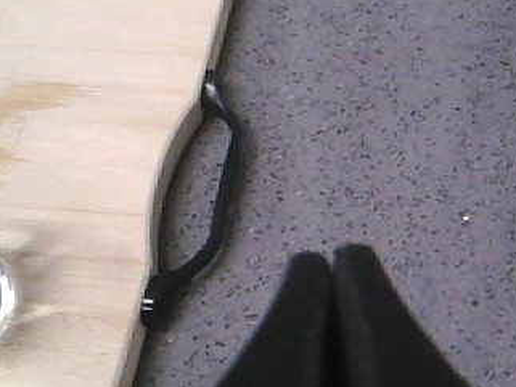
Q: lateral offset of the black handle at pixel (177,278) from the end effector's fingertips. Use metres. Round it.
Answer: left by 0.06
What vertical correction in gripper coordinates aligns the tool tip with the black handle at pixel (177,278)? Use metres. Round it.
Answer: down by 0.09
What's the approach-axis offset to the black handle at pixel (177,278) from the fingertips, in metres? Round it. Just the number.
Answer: 0.14
